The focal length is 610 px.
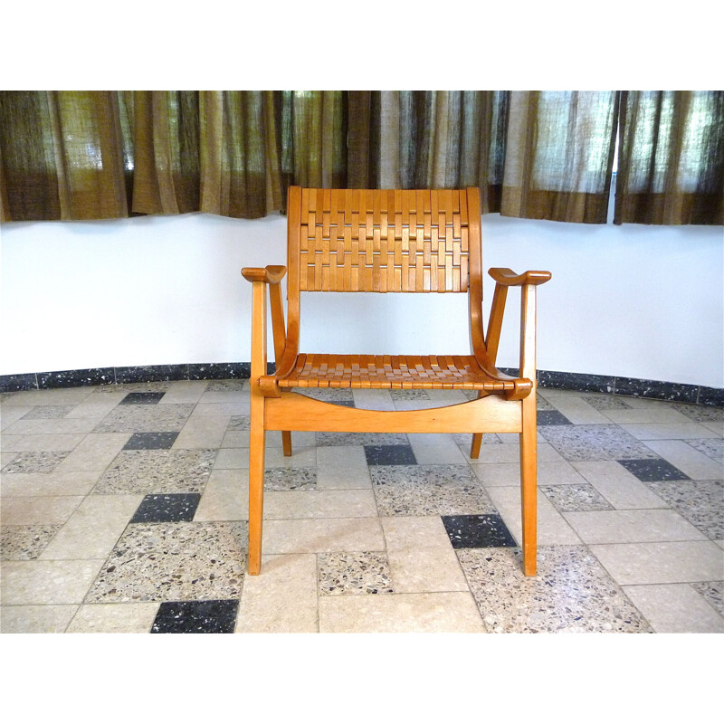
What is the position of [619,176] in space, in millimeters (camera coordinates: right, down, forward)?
(1043, -750, 2479)

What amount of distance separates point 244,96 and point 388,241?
4.10 feet

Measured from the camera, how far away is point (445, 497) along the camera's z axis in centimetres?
183

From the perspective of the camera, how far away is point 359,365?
170 cm

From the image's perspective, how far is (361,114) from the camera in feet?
8.29

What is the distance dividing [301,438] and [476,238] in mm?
1000

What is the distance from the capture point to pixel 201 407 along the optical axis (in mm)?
2568

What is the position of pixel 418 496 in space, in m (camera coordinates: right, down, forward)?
(0.17, 0.40, 1.83)

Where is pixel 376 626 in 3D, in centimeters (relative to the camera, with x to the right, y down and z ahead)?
(3, 54, 126)

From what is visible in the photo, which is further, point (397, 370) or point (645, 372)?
point (645, 372)

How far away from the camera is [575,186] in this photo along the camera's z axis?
2.51m

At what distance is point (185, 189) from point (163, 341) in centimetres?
72

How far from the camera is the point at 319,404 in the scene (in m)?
1.44

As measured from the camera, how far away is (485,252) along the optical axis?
281cm

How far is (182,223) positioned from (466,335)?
1.43 m

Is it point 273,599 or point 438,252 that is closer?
point 273,599

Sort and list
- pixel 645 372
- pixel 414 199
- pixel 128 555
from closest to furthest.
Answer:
pixel 128 555
pixel 414 199
pixel 645 372

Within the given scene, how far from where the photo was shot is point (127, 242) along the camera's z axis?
110 inches

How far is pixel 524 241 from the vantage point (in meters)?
2.77

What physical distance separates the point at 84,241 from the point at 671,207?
8.16 feet

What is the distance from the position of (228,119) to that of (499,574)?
211 centimetres

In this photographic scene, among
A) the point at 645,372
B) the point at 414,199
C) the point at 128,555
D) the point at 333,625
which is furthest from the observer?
the point at 645,372
